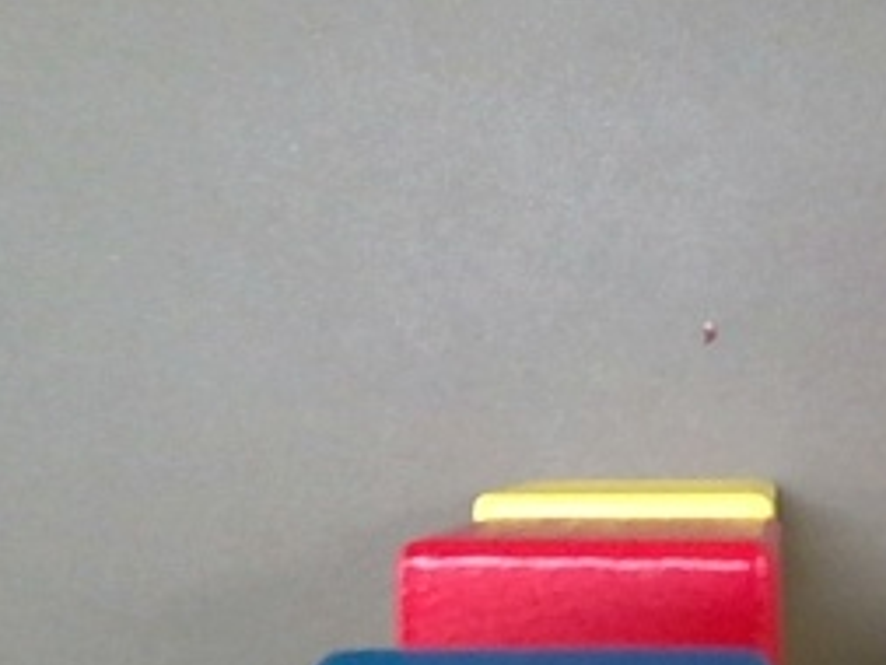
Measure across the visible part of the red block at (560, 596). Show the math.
True size ≈ 4.8 cm
Endpoints: (400, 596), (779, 596)
Size in the image = 779 - 400 = 379 px
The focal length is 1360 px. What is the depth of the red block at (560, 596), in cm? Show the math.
Distance = focal length · true size / size in the image = 1360 · 4.8 / 379 = 17.2 cm
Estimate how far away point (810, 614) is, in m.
0.27
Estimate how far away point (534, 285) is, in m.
0.27
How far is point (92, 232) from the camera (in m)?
0.29
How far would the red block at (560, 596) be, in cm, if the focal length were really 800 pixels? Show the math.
Distance = focal length · true size / size in the image = 800 · 4.8 / 379 = 10.1 cm
